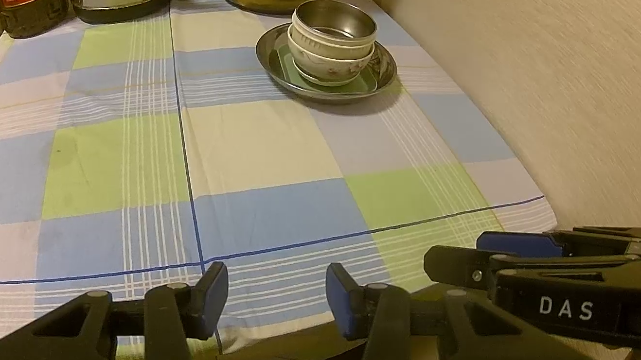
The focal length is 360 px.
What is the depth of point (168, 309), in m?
0.087
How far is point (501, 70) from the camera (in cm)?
47.6
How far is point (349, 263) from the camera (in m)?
0.349
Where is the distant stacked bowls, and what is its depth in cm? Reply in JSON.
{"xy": [329, 45], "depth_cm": 43.6}
